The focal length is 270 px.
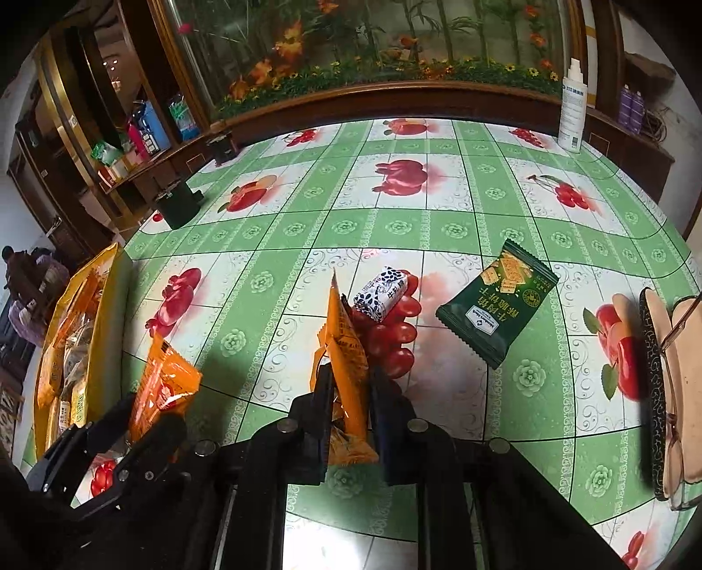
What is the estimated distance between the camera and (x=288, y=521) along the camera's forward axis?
0.11 meters

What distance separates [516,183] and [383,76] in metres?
0.99

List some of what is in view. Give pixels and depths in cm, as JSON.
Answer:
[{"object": "blue-and-white candy", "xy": [384, 292], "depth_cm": 16.9}, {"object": "green cracker pack", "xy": [498, 303], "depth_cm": 15.3}]

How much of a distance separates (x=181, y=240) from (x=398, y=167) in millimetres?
298

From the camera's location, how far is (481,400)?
0.13 m

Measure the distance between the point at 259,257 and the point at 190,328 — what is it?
92 mm

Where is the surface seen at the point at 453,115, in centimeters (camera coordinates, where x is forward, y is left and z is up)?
(84.5, -44.0, 77.0)

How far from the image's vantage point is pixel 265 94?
3.029 ft

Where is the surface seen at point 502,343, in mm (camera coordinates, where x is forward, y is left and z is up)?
(138, -91, -24)

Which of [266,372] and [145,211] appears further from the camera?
[145,211]

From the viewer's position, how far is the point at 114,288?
0.23 meters

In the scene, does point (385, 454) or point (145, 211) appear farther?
point (145, 211)

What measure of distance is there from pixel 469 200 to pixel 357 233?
0.12m

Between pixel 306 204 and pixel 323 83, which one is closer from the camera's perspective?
pixel 306 204

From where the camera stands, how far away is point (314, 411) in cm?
8.7

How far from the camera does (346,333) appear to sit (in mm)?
120

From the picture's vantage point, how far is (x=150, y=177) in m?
1.13

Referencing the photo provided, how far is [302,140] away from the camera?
0.43 meters
